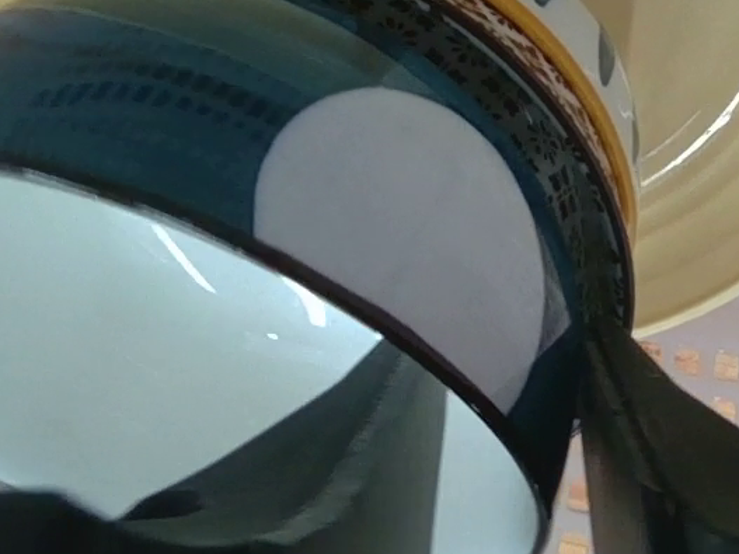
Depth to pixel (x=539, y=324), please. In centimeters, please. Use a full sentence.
Pixel (x=539, y=324) has a depth from the camera of 11.1 cm.
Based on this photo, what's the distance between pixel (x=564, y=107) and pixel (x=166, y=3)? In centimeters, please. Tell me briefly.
Straight-line distance, pixel (x=564, y=107) to pixel (x=166, y=3): 5.5 cm.
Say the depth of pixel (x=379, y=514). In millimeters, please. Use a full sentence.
Along the camera's viewing axis, pixel (x=379, y=514) is 84 mm out.
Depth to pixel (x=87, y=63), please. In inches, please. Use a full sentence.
Looking through the camera, pixel (x=87, y=63) is about 4.1 in away.
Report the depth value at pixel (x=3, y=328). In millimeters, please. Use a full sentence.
In camera coordinates, pixel (x=3, y=328) has a depth of 164 mm.
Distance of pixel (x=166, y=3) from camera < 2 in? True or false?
False.
